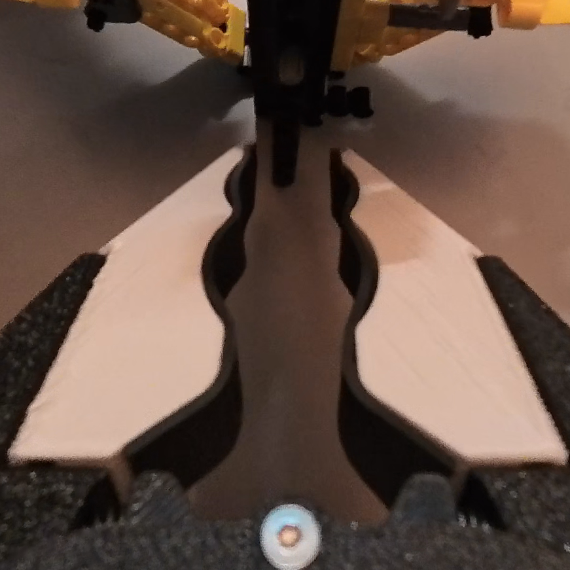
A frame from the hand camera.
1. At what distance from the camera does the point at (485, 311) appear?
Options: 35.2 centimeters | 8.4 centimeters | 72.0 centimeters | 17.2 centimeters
8.4 centimeters
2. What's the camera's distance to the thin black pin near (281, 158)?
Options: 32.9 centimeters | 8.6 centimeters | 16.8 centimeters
16.8 centimeters
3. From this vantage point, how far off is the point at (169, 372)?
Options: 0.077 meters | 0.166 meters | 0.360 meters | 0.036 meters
0.077 meters
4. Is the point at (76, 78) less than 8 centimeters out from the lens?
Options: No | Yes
No
